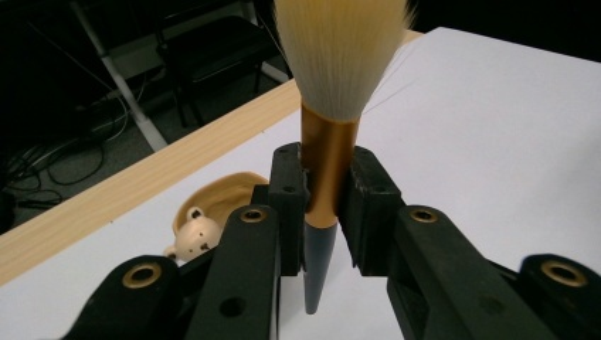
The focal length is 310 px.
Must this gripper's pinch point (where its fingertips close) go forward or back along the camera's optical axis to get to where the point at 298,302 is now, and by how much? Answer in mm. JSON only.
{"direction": "forward", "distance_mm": 128}

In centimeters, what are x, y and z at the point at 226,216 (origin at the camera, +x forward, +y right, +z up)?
(25.3, -6.1, -3.8)

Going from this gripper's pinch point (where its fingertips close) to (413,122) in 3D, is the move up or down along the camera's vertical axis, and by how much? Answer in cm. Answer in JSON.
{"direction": "up", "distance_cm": 6.6}

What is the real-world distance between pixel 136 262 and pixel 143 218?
28.9 cm

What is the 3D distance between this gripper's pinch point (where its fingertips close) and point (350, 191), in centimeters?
2.3

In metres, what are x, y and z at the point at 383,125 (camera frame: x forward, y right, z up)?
(0.378, 0.102, 0.055)

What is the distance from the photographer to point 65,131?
1511mm

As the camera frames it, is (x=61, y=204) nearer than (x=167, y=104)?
Yes

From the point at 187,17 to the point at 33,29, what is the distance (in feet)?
1.986

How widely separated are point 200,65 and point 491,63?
895 mm

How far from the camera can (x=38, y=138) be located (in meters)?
1.471

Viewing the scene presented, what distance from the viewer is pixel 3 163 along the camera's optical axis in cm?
140.9

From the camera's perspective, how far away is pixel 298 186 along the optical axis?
8.3cm

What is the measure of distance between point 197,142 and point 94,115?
5.227 ft

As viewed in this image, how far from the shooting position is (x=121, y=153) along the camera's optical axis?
144.2 cm

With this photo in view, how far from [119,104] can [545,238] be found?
1.941 m

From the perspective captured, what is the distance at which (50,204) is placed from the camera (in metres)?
1.248

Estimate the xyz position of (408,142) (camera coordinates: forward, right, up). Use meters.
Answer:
(0.352, 0.124, 0.032)

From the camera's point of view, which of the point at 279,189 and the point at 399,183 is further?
the point at 399,183

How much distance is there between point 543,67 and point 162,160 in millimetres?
538

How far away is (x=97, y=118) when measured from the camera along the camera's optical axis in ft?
5.445

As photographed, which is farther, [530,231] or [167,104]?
[167,104]

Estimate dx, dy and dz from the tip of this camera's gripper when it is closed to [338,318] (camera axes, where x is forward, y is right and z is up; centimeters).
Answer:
(11.7, 1.9, -10.4)

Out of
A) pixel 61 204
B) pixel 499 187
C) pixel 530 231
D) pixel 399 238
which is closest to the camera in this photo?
pixel 399 238

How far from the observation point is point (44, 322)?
0.835 feet

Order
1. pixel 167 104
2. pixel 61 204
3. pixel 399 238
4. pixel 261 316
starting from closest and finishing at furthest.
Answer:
pixel 261 316
pixel 399 238
pixel 61 204
pixel 167 104

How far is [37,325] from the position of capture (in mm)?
254
